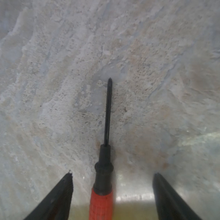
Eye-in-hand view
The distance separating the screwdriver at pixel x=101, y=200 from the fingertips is 21 mm.
